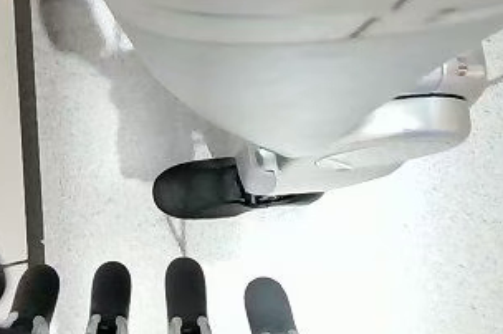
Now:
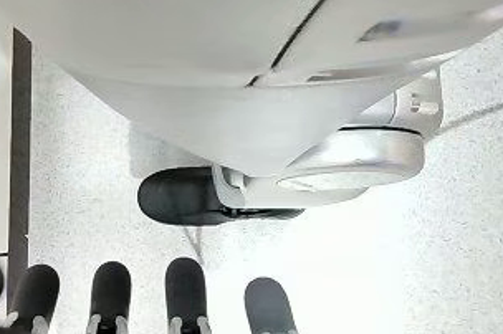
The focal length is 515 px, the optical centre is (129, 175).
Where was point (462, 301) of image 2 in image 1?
[490, 274]
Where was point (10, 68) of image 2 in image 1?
[15, 71]
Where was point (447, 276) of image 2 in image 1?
[473, 250]
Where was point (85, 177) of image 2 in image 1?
[98, 178]
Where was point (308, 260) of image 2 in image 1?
[331, 244]
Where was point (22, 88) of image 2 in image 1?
[27, 92]
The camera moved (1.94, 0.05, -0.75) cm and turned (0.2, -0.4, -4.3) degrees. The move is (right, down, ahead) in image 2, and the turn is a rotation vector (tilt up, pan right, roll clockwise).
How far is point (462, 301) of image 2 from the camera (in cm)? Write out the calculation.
In image 1: (490, 274)
Lens distortion: too large to triangulate
Depth ~ 54.0 cm
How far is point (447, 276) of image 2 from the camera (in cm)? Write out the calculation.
In image 1: (473, 250)
Lens distortion: too large to triangulate
Depth ~ 54.4 cm
